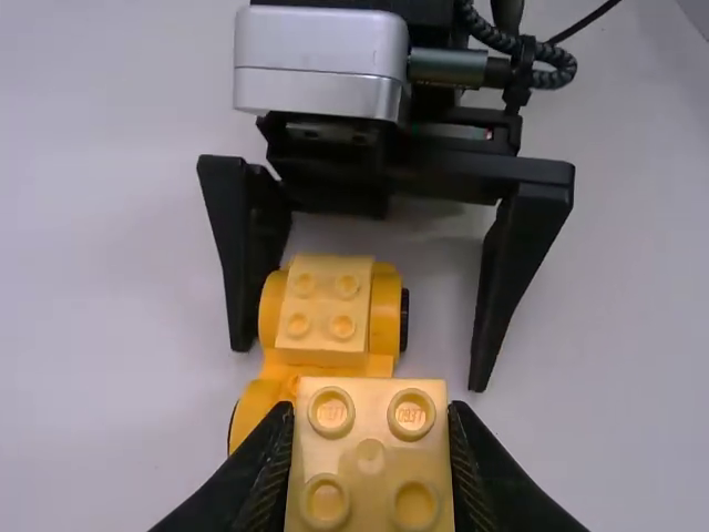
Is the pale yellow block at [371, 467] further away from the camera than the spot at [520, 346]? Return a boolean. false
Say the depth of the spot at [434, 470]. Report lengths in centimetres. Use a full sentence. The distance from the camera to the spot at [434, 470] is 8.6 cm.
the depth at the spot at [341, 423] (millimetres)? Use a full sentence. The spot at [341, 423] is at a depth of 90 mm.
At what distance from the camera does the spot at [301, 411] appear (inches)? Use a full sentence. The spot at [301, 411] appears at a camera distance of 3.6 in.
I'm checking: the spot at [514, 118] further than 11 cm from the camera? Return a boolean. true
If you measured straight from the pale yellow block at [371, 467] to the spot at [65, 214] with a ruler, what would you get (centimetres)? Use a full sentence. From the pale yellow block at [371, 467] to the spot at [65, 214] it is 24.1 cm.
